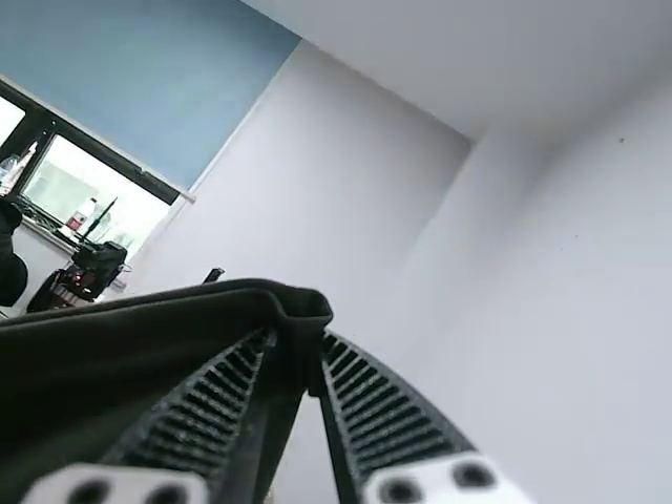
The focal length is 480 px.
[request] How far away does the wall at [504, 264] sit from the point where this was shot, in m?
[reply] 1.617 m.
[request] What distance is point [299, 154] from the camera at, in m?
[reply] 2.165 m.
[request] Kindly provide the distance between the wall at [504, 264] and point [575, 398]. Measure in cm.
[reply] 73.9 cm.
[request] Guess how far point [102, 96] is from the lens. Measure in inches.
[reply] 86.1 in.
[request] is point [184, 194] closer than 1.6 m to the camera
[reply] No.
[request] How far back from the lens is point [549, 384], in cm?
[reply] 102.4 cm.
